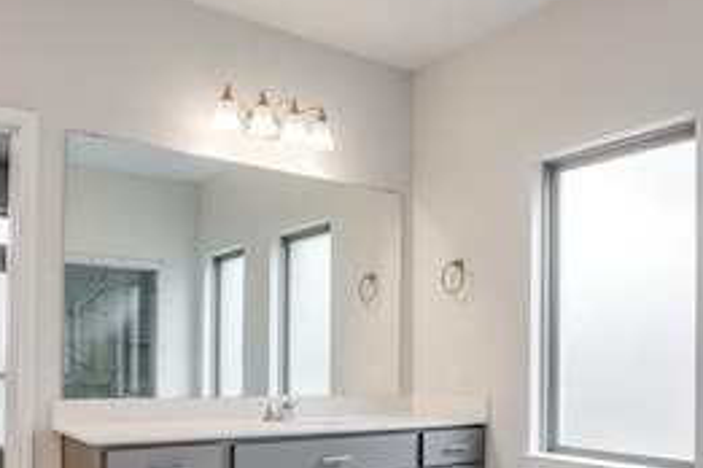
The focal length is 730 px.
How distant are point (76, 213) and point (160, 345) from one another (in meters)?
0.59

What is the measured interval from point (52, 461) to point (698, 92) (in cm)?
257

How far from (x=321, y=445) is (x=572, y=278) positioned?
1239mm

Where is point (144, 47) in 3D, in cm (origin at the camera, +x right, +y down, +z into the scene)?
(-81, -70, 303)

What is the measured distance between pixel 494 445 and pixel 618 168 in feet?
4.08

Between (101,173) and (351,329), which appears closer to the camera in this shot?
(101,173)

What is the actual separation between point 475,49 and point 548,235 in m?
0.93

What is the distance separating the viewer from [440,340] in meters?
3.39

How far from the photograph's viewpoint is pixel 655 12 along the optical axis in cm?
271

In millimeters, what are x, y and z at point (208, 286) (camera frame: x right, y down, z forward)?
(-604, 241, 3115)

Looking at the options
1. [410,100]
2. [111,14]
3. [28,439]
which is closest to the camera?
[28,439]

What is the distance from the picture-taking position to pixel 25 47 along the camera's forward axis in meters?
2.78

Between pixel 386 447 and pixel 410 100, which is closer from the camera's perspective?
pixel 386 447

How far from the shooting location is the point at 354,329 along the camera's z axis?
343cm

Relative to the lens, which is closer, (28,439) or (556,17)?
(28,439)

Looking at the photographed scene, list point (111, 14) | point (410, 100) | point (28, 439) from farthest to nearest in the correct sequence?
point (410, 100) > point (111, 14) > point (28, 439)

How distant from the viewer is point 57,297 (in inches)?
105

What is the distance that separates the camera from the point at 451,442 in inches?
118

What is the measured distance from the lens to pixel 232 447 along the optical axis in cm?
243

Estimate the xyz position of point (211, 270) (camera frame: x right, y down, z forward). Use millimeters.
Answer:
(-596, 175, 3146)

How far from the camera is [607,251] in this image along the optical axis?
9.45 feet

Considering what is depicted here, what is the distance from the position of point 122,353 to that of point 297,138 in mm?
1189

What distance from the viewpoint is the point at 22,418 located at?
2.53 metres
